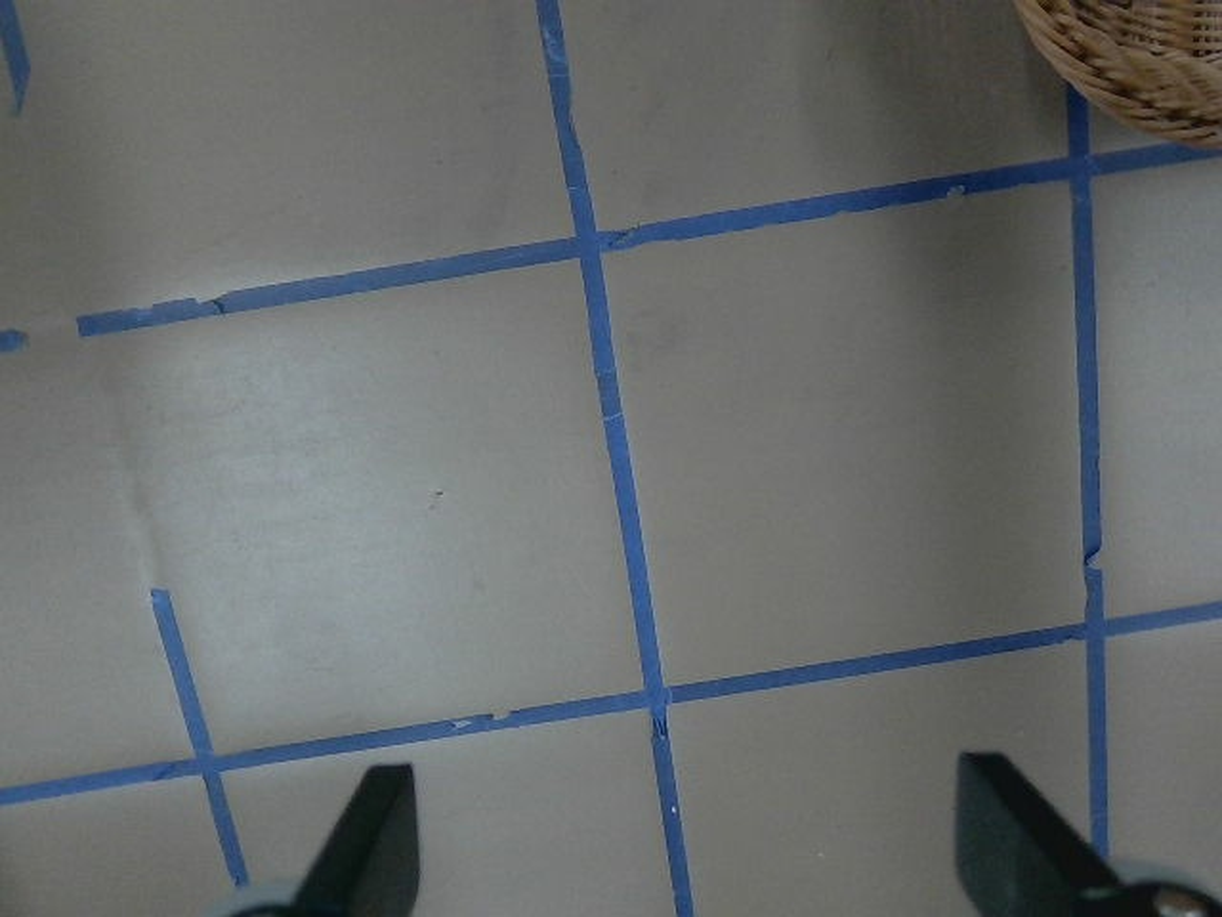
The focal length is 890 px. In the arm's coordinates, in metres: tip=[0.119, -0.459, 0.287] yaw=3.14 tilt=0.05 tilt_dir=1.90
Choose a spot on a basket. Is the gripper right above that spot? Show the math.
Basket: at (1169, 90)
Where the gripper would land: (630, 482)
Gap right in the image ~ 0.221 m
Gap up in the image ~ 0.168 m
Image right, in the arm's axes = (cos(yaw), sin(yaw)) = (cos(3.14), sin(3.14)) = (-1.000, 0.002)
Image up, in the arm's axes = (-sin(yaw), cos(yaw)) = (-0.002, -1.000)
Move = gap right * image right + gap up * image up = 0.221 * (-1.000, 0.002) + 0.168 * (-0.002, -1.000) = (-0.221, -0.168) m
Goal = tip + move = (0.119, -0.459) + (-0.221, -0.168) = (-0.102, -0.627) m
Length of the move = sqrt((-0.221)**2 + (-0.168)**2) = 0.278 m
Lined up (within 0.02 m)? 0.278 >= 0.02, so no
